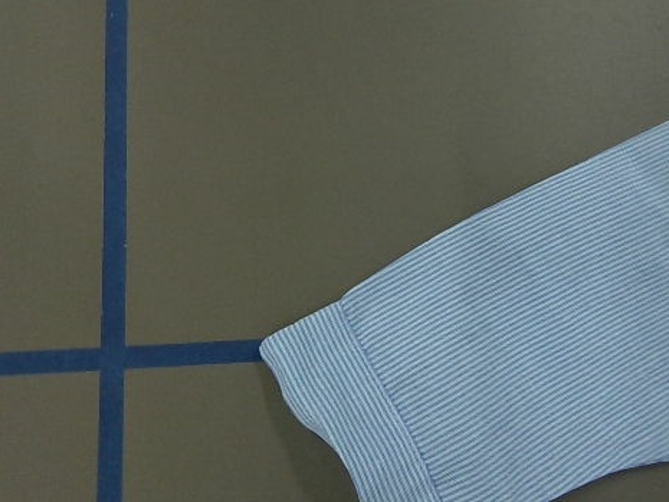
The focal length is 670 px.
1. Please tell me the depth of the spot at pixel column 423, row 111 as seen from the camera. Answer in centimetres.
33 centimetres
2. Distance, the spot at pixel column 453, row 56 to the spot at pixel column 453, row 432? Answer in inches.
7 inches
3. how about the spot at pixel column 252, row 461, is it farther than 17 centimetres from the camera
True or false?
True
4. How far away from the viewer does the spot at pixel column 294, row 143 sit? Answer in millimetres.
319 millimetres
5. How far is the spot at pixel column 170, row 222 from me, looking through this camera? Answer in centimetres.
31 centimetres
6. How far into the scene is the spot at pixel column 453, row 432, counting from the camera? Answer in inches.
11 inches
